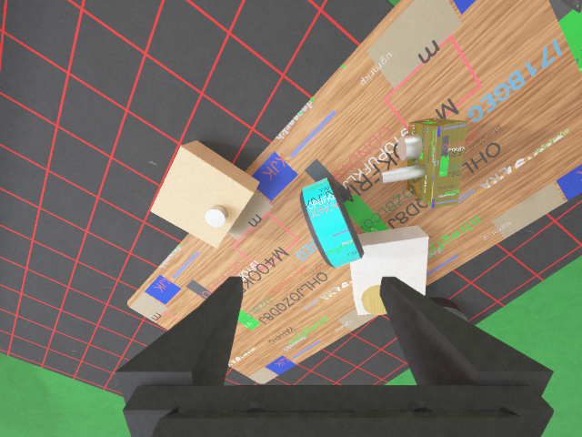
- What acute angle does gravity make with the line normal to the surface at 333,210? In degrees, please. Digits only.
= 39
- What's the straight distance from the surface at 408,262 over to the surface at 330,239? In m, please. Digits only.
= 0.132
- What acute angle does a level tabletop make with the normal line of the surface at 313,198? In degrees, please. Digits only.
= 26
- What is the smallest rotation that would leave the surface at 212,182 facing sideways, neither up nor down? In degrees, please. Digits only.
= 90
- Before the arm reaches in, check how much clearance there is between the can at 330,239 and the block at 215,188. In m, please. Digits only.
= 0.044
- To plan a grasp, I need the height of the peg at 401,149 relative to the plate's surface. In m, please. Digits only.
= 0.014
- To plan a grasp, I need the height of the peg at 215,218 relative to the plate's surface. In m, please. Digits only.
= 0.012
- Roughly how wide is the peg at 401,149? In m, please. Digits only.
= 0.022
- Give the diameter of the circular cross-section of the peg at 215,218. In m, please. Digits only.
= 0.019
